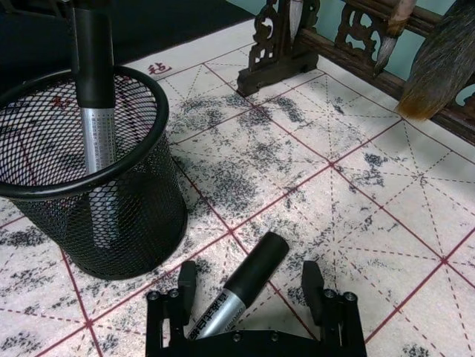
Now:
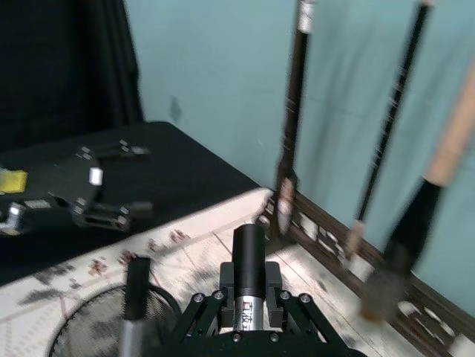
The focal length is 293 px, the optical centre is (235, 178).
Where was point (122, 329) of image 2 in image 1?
[82, 122]
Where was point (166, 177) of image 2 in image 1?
[137, 10]
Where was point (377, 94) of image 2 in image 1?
out of view
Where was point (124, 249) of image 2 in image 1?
hidden
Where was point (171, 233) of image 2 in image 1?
[151, 67]
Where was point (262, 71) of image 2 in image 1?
out of view
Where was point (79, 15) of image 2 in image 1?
out of view
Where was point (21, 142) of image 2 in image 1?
out of view
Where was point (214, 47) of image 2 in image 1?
out of view
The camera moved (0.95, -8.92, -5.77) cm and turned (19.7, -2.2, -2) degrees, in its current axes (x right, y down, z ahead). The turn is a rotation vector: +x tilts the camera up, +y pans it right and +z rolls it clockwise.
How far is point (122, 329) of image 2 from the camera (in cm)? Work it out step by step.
Same point in image 1: (82, 122)
Lens distortion: small
Corrected for the turn = (82, 122) rotated by (-19.7, 2.2, 2) degrees = (98, 219)
Disparity in y = 219 − 329 = -110 px
Pixels from centre = 219 − 178 = 41 px
Depth = (focal length × move down − pixels from centre × move ahead) / disparity = (293 × (-8.92) − 41 × (-5.77)) / (-110) = (-2613.56 − (-236.57)) / (-110) = -2376.99 / (-110) = 21.6 cm
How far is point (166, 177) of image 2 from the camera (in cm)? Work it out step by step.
Same point in image 1: (137, 10)
Lens distortion: small
Corrected for the turn = (137, 10) rotated by (-19.7, 2.2, 2) degrees = (164, 124)
Disparity in y = 124 − 177 = -53 px
Pixels from centre = 124 − 178 = -54 px
Depth = (focal length × move down − pixels from centre × move ahead) / disparity = (293 × (-8.92) − (-54) × (-5.77)) / (-53) = (-2613.56 − 311.58) / (-53) = -2925.14 / (-53) = 55.2 cm
